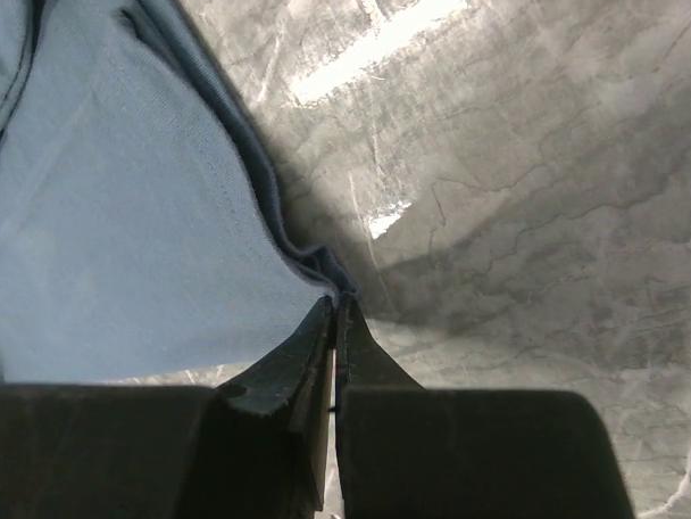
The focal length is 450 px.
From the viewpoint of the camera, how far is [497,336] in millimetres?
127

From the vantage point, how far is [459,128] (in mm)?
100

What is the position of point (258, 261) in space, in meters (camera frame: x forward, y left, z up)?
(0.160, 0.031, -0.001)

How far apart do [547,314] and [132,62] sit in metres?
0.14

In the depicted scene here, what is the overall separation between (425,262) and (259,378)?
0.06 m

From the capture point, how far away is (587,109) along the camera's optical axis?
0.09 metres

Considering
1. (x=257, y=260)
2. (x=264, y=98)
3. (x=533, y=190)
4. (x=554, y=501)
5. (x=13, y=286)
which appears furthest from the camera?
(x=13, y=286)

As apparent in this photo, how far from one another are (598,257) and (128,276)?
207 mm

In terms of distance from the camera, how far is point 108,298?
0.25 metres

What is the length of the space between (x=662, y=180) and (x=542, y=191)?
0.073 feet

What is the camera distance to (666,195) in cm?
8.5

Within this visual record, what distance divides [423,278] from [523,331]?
0.03m

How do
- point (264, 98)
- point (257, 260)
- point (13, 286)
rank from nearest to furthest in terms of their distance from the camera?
point (264, 98) < point (257, 260) < point (13, 286)

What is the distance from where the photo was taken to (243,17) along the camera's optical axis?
0.373 feet

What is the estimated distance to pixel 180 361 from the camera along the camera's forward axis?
9.61 inches

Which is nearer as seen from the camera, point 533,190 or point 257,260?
point 533,190

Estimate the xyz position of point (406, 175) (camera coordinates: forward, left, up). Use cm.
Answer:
(11.4, -1.6, 2.1)

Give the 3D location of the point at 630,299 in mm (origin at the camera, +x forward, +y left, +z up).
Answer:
(101, -65, -9)

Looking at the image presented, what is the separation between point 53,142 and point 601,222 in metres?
0.21

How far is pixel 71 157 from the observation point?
19.4cm

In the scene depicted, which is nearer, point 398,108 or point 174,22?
point 398,108

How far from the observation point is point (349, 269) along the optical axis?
14.4cm

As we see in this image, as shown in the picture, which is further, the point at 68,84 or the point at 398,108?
the point at 68,84
